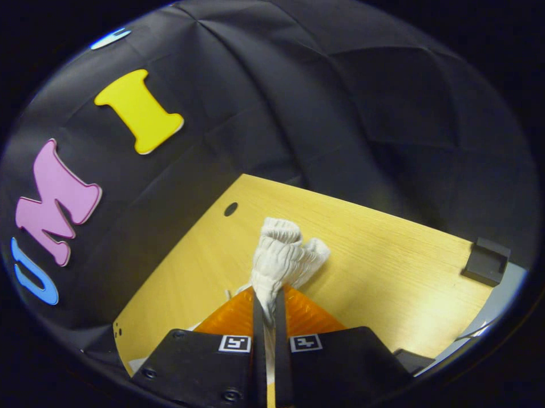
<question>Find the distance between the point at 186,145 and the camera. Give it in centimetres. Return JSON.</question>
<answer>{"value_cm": 48.1}</answer>
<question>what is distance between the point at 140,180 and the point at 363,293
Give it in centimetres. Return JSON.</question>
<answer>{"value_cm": 57.9}</answer>
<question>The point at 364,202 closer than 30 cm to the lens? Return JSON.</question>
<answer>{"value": false}</answer>
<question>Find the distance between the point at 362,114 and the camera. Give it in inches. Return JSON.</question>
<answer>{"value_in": 16.5}</answer>
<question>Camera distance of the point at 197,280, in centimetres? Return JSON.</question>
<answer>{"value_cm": 37.2}</answer>
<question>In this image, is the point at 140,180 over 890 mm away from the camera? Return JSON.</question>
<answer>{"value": false}</answer>
